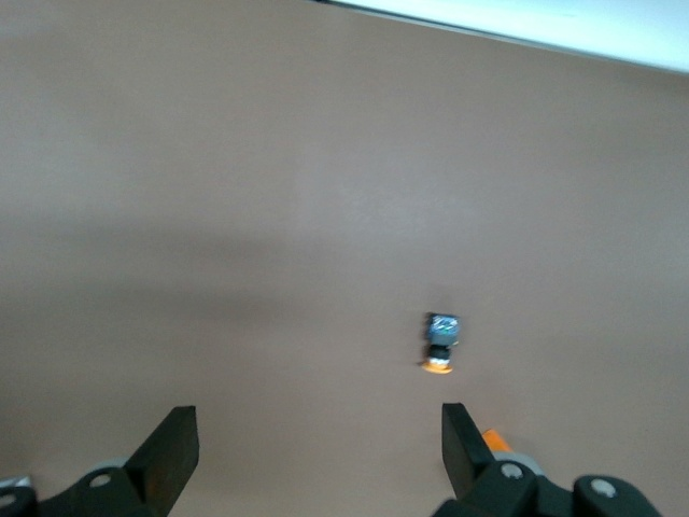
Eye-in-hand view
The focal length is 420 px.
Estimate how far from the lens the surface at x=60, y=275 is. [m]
~0.540 m.
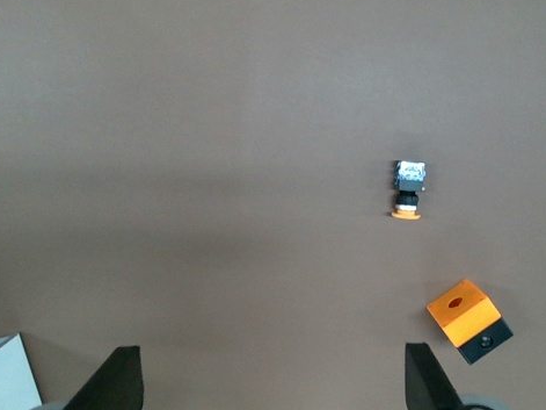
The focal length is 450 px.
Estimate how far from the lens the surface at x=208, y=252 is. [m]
~0.642 m.
